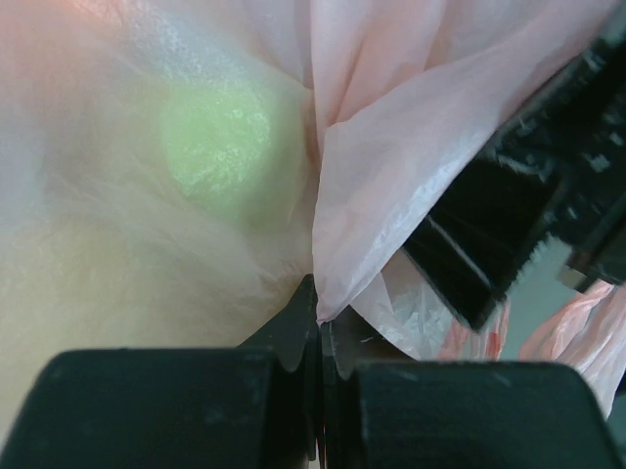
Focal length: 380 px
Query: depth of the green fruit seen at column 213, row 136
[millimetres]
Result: 166
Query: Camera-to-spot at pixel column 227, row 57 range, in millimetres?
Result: 160
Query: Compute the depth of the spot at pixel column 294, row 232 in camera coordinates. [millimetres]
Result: 185
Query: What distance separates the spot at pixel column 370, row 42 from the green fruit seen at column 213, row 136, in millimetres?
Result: 81
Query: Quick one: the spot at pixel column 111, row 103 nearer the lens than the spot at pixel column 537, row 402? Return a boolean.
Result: false
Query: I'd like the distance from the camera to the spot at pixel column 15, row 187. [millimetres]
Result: 152
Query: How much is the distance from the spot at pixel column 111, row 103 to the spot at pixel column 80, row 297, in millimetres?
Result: 83
